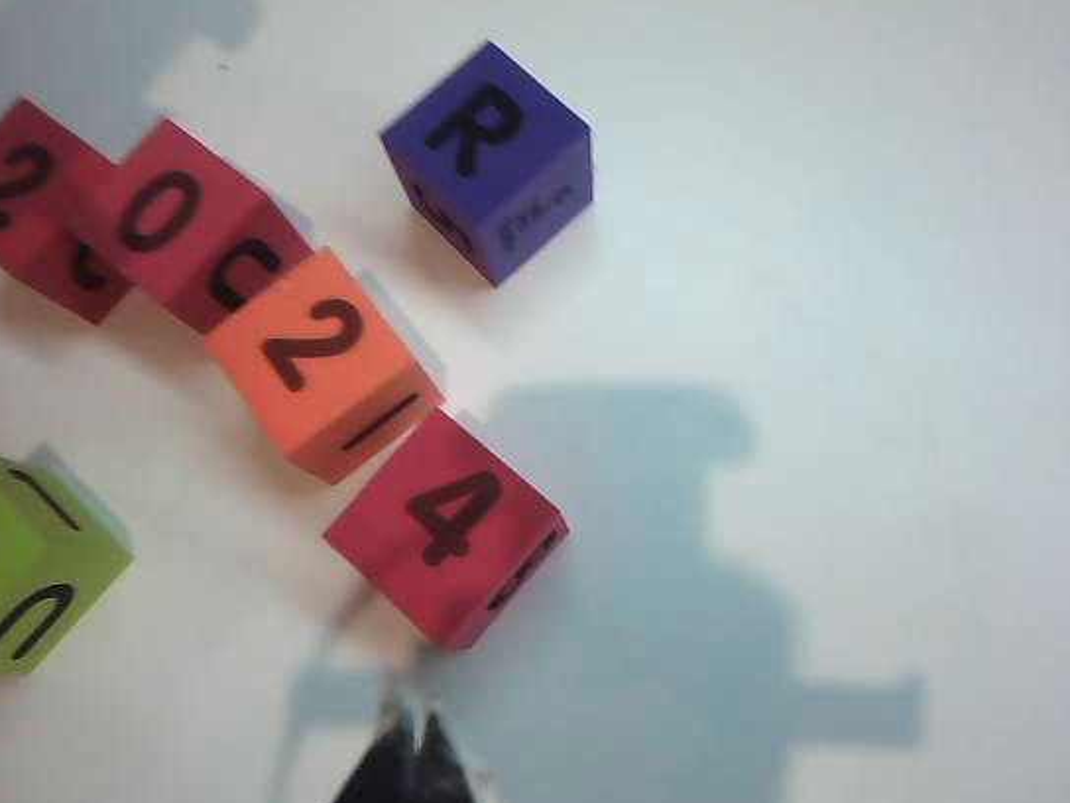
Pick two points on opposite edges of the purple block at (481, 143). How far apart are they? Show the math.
True size ≈ 6.7 cm
Endpoints: (431, 90), (561, 230)
Apparent size = sqrt((561 - 431)^2 + (230 - 90)^2) = 191 px
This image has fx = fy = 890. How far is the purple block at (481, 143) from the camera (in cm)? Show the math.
Distance from the camera = focal length * true size / apparent size = 890 * 6.7 / 191 = 31.2 cm
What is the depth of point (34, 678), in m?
0.31
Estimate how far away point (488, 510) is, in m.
0.26
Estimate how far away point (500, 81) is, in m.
0.30
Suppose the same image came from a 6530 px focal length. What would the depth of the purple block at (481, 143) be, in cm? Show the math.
Distance from the camera = focal length * true size / apparent size = 6530 * 6.7 / 191 = 229.1 cm
